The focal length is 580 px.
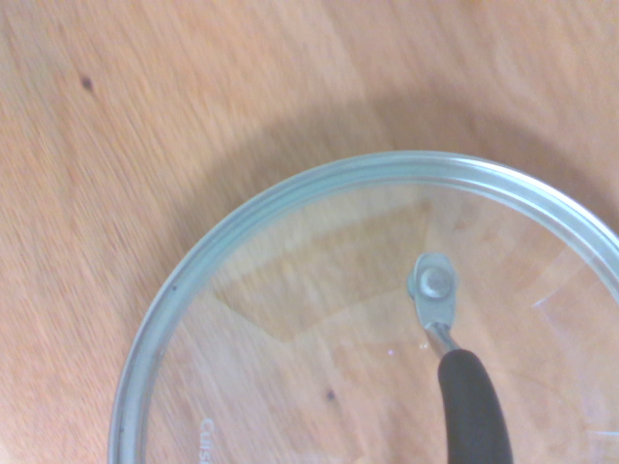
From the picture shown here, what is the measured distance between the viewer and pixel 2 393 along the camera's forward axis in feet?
0.582

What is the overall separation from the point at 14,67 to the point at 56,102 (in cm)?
1.6

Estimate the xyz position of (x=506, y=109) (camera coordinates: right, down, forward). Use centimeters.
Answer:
(6.2, -3.7, 18.6)

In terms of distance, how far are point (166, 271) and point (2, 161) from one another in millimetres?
59

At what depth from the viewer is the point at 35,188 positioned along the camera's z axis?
0.179m

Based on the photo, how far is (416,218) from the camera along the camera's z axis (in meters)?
0.182

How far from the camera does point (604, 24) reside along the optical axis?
18.8 cm

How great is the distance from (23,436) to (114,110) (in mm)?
102

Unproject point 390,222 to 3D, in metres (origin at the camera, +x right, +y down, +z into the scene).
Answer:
(0.025, -0.001, 0.182)

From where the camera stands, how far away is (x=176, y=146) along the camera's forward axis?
180 millimetres

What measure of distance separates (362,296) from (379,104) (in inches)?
2.37

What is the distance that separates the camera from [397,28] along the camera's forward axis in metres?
0.184

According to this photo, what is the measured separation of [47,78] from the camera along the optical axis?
17.8cm

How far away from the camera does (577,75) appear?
188 mm

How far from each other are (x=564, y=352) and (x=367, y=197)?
3.11 inches

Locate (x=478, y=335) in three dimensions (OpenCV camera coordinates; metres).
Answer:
(0.052, 0.034, 0.184)

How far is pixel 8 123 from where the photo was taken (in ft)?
0.586
